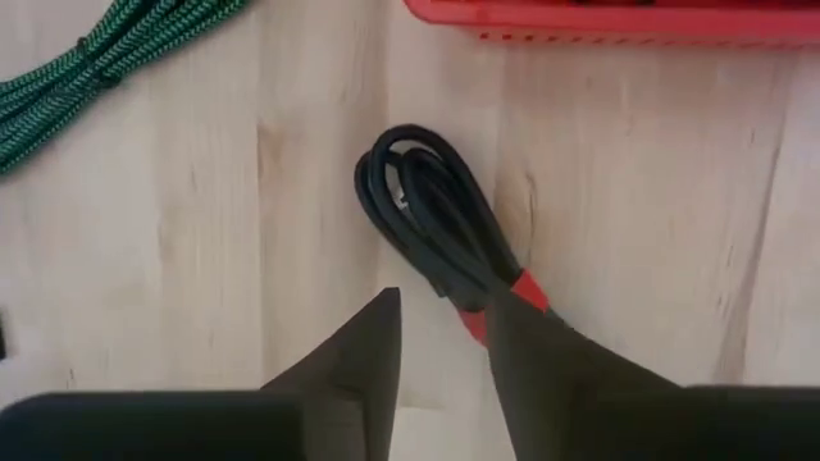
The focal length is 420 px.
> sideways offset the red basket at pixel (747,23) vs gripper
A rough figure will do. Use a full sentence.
To be in line with the red basket at pixel (747,23), the fingertips should slide 2 in to the right.
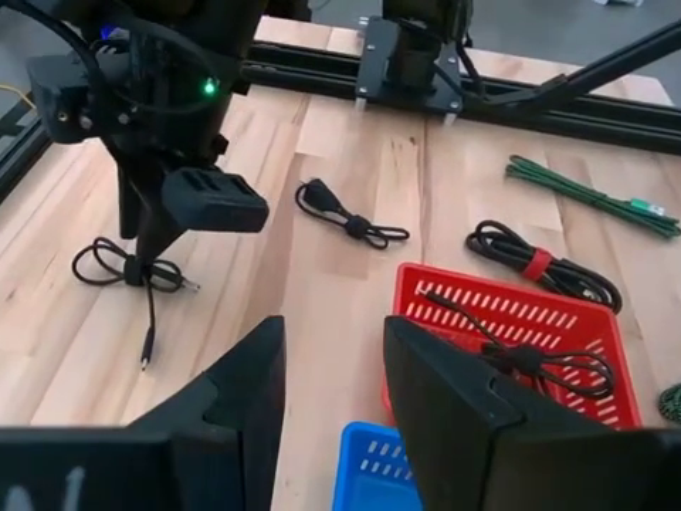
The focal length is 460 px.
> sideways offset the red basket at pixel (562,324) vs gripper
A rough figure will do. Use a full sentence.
To be in line with the red basket at pixel (562,324), the fingertips should slide 7 in to the right.
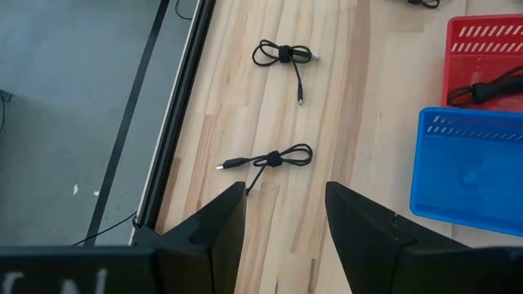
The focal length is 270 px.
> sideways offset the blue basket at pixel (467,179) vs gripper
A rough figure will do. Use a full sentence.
To be in line with the blue basket at pixel (467,179), the fingertips should slide 9 in to the right.
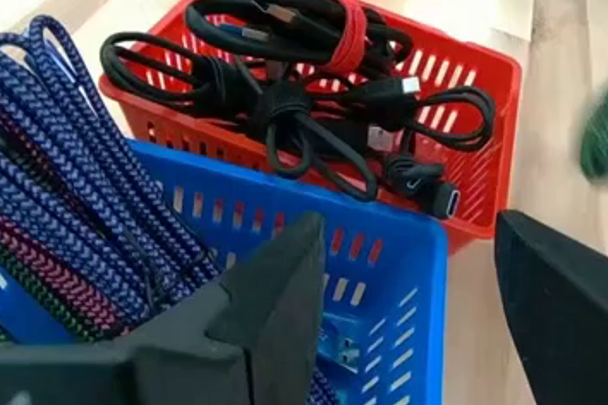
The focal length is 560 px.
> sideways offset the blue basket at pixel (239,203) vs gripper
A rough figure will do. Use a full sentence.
To be in line with the blue basket at pixel (239,203), the fingertips should slide 2 in to the left.
